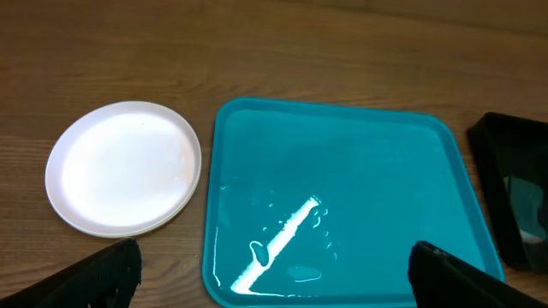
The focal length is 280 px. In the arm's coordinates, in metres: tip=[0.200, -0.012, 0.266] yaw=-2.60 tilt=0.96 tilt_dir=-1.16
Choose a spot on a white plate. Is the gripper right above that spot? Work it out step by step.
White plate: pixel (124, 165)
Spot straight below the gripper: (233, 287)
Gap right in the picture ≈ -0.159 m
Gap up in the picture ≈ 0.149 m
Picture right, in the arm's axes = (cos(yaw), sin(yaw)) = (cos(-2.60), sin(-2.60)) = (-0.857, -0.516)
Picture up, in the arm's axes = (-sin(yaw), cos(yaw)) = (0.516, -0.857)
Move = gap right × picture right + gap up × picture up = -0.159 × (-0.857, -0.516) + 0.149 × (0.516, -0.857) = (0.213, -0.046) m
Goal = tip + move = (0.200, -0.012) + (0.213, -0.046) = (0.413, -0.058) m
Length of the move = √(0.213² + (-0.046)²) = 0.218 m
Lined up (within 0.02 m)? 0.218 ≥ 0.02, so no
